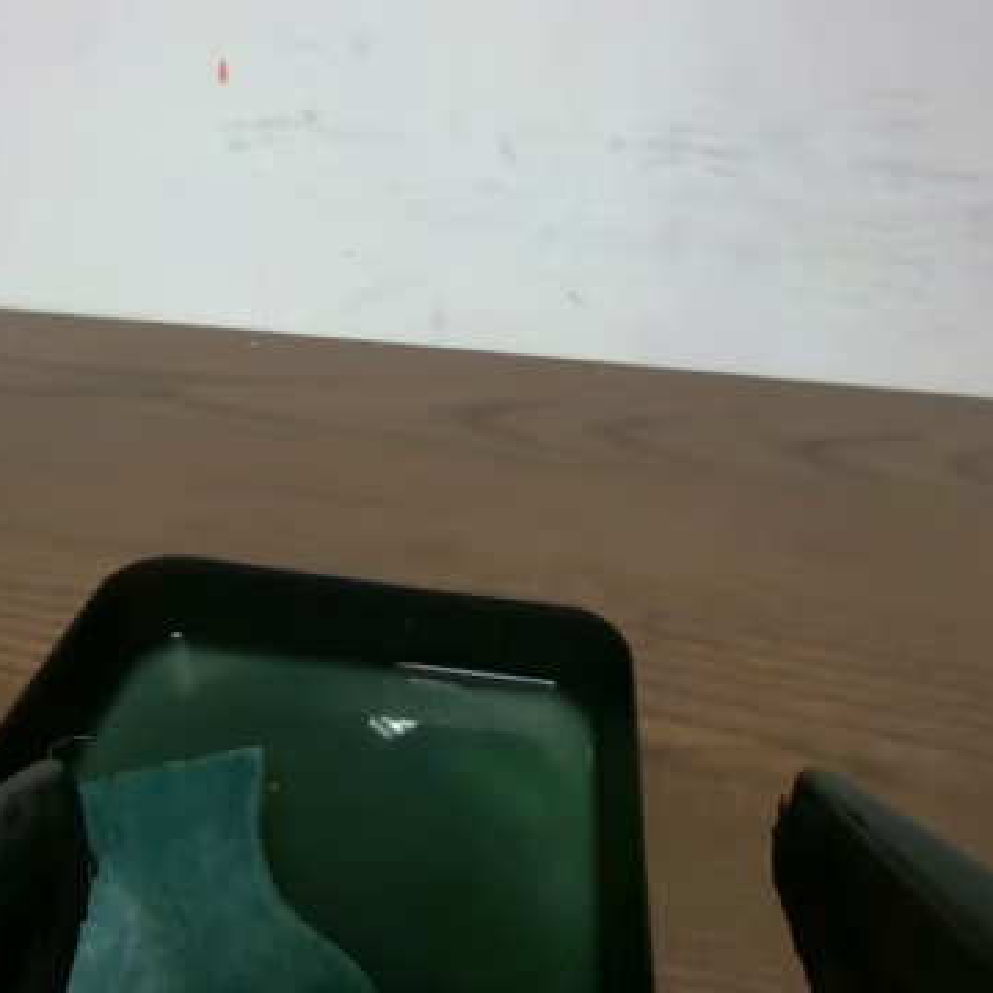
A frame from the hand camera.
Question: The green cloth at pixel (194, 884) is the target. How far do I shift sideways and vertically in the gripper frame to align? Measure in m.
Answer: 0.063 metres to the left / 0.126 metres down

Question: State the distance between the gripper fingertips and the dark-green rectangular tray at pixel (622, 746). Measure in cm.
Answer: 20.7 centimetres

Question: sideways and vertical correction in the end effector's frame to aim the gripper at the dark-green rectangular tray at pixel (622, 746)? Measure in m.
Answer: 0.061 metres to the right / 0.126 metres down

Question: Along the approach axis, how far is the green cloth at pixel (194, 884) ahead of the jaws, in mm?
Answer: 98 millimetres

